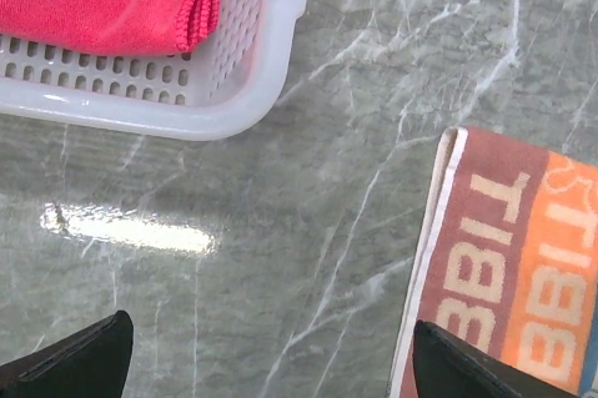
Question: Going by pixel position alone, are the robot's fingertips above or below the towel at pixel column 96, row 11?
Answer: Below.

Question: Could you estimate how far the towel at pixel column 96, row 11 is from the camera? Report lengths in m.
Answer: Approx. 0.266m.

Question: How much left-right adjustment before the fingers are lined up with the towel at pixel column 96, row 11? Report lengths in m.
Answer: 0.103m to the left.

